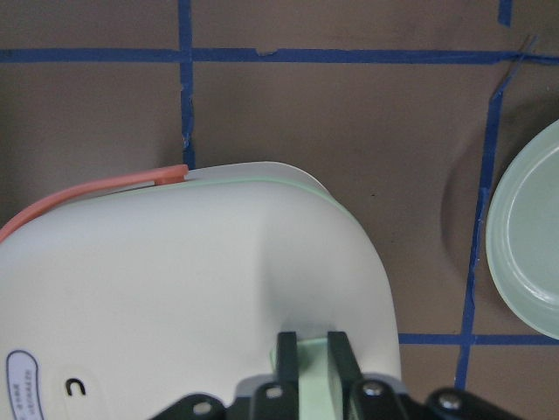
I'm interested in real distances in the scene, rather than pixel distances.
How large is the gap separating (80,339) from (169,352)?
37 millimetres

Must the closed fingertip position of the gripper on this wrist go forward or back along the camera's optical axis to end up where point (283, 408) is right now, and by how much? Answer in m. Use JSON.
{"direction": "back", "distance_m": 0.053}

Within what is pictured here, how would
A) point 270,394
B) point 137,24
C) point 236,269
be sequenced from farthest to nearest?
point 137,24 → point 236,269 → point 270,394

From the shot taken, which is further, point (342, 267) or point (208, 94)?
point (208, 94)

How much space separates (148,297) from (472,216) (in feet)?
0.902

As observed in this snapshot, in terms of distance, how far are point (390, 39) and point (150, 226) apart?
239mm

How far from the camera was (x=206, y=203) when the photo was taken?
0.550ft

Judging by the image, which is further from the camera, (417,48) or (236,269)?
(417,48)

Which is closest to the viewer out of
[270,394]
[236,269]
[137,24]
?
[270,394]

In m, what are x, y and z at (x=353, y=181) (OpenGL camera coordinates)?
(0.056, 0.021, -0.331)

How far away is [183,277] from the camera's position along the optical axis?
16.3cm

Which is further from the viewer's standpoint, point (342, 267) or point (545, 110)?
point (545, 110)

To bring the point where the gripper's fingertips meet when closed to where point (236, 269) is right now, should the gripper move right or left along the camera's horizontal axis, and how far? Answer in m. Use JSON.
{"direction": "left", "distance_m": 0.030}

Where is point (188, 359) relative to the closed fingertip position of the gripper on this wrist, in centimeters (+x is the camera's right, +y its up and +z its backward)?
(-5.1, -0.3, -0.7)

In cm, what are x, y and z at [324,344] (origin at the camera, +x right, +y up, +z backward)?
(1.6, -5.4, -15.8)

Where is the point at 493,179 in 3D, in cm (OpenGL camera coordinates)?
(17.1, 2.2, -32.9)

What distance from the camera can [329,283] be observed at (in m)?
0.168

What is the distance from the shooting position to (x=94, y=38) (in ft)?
1.015

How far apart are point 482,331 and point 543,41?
0.243m

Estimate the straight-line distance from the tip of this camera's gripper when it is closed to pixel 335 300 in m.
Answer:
0.025

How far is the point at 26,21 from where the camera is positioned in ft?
1.008

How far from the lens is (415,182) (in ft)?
1.084

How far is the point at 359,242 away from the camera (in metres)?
0.176

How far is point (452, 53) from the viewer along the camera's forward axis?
0.309m

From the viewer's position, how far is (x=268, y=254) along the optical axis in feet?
0.531

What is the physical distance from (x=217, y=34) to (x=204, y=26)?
0.036ft

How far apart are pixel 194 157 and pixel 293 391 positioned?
0.801 feet
